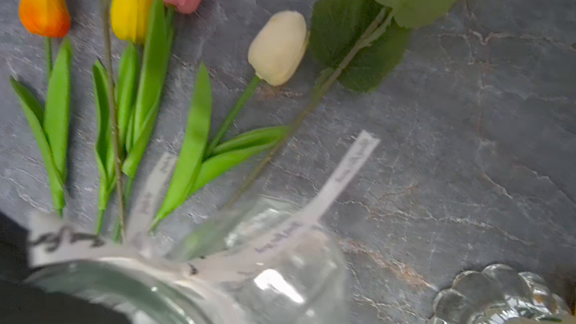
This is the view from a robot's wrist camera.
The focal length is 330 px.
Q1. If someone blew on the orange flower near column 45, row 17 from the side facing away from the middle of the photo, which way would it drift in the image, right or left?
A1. Right

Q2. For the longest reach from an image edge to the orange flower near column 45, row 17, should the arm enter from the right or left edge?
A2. Right

